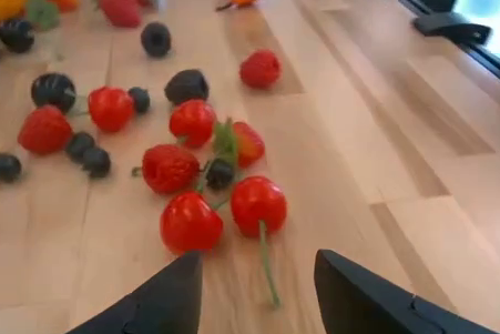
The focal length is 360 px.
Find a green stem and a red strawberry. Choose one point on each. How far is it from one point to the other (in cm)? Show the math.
Green stem: at (263, 223), depth ≈ 14.6 cm
Red strawberry: at (46, 132), depth ≈ 18.4 cm
Gap across the image ≈ 11.7 cm
Depth gap = 18.4 - 14.6 = 3.8 cm
Straight-line distance = √(gap across the image² + depth gap²) = √(11.7² + 3.8²) = 12.3 cm
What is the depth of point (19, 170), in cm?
17.9
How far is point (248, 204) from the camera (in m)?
0.147
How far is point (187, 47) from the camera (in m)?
0.280
